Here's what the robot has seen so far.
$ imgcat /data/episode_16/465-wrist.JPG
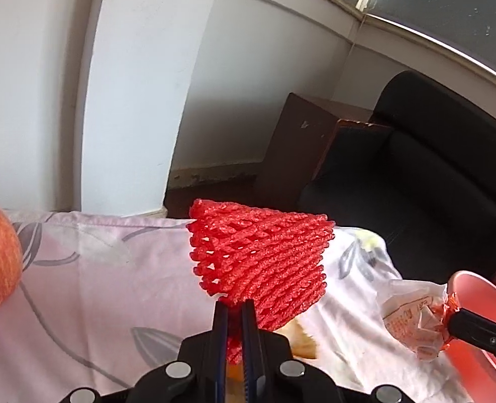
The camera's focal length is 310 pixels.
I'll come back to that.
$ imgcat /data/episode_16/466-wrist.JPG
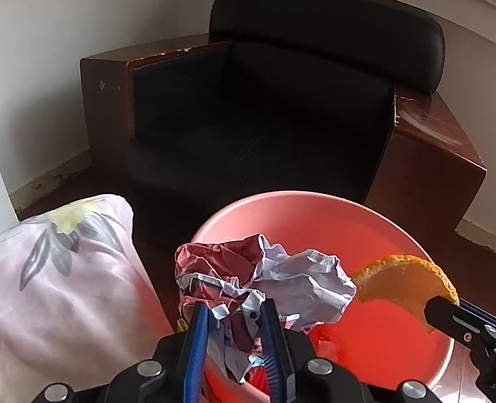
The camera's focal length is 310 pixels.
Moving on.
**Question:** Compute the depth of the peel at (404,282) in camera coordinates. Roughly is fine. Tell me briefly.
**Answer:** About 160 mm.

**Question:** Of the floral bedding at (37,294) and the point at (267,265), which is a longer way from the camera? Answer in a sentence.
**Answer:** The floral bedding at (37,294) is further.

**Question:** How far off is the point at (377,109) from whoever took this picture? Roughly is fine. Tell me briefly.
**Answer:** Approximately 825 mm.

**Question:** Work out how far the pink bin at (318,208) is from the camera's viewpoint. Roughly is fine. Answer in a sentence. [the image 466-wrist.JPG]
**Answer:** The depth is 306 mm.

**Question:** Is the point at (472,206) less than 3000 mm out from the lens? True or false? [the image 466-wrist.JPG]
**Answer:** True

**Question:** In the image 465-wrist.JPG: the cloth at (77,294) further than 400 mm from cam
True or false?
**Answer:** False

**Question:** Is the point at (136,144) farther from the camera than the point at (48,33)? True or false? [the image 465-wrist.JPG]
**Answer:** True

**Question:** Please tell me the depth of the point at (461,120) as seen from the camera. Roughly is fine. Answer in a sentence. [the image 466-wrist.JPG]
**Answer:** The depth is 931 mm.

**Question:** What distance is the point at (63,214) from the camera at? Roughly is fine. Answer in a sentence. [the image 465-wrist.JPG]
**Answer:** I'd estimate 244 mm.

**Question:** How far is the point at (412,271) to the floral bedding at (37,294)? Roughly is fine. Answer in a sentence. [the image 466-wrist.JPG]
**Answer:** They're about 275 mm apart.

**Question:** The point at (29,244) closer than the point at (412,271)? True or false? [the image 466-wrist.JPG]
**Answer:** False

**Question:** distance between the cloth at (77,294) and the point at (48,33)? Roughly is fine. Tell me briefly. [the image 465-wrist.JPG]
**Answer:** 653 mm or so.

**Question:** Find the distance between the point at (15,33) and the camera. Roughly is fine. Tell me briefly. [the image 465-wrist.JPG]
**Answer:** 469 mm or so.

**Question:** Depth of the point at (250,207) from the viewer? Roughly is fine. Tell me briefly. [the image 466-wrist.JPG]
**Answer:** Approximately 282 mm.

